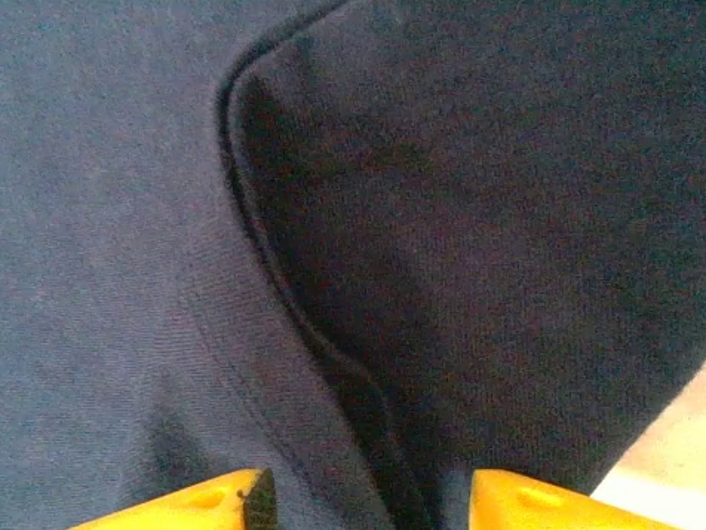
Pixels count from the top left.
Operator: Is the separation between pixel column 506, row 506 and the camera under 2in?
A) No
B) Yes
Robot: A
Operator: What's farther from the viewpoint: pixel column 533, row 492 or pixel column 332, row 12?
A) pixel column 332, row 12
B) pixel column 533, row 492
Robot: A
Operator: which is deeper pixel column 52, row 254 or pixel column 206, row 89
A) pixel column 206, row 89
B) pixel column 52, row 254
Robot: B
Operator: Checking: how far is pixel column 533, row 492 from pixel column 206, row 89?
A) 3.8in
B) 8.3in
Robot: A
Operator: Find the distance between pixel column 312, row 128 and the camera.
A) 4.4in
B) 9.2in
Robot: A
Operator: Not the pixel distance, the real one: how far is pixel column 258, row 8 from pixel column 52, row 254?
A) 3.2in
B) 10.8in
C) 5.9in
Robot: A
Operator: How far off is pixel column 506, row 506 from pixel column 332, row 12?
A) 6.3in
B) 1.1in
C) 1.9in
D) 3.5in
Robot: D
